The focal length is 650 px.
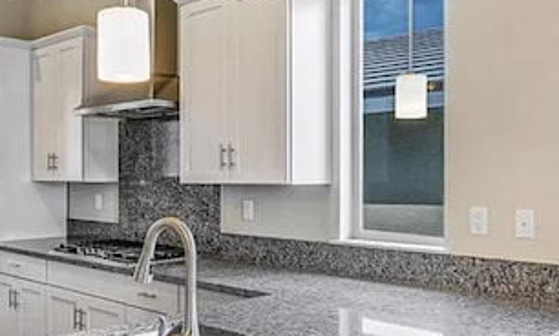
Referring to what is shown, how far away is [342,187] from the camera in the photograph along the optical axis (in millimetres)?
3184

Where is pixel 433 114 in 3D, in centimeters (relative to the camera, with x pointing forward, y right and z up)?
(298, 70, 24)

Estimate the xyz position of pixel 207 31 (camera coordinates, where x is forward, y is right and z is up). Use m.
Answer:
(3.39, -0.38, 0.71)

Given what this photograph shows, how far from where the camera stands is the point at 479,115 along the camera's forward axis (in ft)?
8.83

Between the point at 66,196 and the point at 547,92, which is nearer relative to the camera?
the point at 547,92

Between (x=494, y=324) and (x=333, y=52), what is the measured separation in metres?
1.61

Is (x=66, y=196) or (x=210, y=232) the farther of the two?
(x=66, y=196)

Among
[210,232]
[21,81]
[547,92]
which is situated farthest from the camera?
[21,81]

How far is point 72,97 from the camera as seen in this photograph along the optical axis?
4468 mm

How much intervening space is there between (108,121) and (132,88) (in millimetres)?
736

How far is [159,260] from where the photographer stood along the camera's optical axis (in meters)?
3.57

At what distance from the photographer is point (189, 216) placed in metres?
3.96

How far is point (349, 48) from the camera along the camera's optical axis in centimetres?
325

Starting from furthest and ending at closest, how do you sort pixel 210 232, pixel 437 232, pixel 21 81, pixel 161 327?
pixel 21 81, pixel 210 232, pixel 437 232, pixel 161 327

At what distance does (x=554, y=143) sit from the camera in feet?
8.18

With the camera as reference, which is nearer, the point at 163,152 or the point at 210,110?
the point at 210,110

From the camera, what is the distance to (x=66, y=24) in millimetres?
4995

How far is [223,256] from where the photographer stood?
12.1 feet

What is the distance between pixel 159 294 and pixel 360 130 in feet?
4.25

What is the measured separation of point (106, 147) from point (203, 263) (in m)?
1.48

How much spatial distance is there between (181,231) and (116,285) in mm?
1986

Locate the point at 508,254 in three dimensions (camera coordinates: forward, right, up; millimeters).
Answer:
(2597, 905, -345)

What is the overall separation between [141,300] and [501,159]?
1.87m
